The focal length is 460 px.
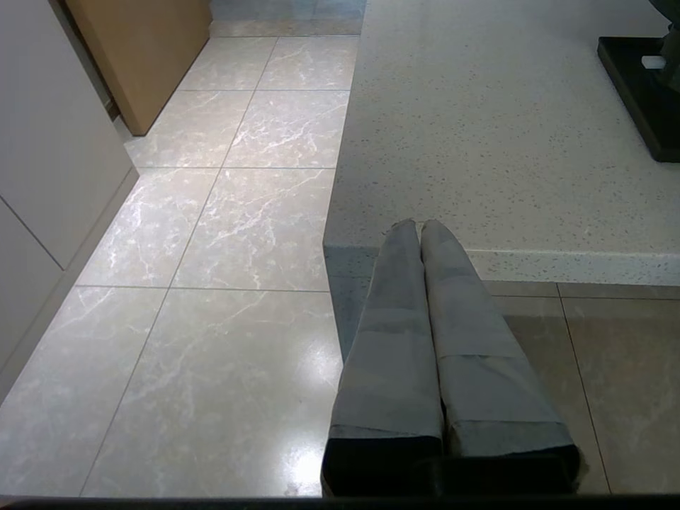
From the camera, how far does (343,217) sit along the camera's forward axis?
40.6 centimetres

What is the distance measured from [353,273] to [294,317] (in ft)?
3.250

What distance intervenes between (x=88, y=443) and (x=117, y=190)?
3.008ft

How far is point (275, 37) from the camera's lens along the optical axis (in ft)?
8.852

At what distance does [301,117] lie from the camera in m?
2.097

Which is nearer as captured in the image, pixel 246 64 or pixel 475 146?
pixel 475 146

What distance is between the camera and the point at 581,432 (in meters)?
1.061

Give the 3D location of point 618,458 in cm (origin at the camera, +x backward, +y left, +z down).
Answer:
(-101.2, -65.2, 47.8)

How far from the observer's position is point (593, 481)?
0.981 m

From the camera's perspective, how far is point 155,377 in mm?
1275

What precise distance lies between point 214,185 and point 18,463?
105.5 centimetres

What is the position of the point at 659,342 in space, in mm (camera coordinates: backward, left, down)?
(-1188, -880, 242)

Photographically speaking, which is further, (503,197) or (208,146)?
(208,146)

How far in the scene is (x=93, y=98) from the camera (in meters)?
1.591

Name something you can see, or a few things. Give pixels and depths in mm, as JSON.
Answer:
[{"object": "tray", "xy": [641, 120], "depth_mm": 450}]

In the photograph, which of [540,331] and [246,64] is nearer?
[540,331]

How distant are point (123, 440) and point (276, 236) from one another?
0.743 m

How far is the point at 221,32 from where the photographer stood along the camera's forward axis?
2.787 metres
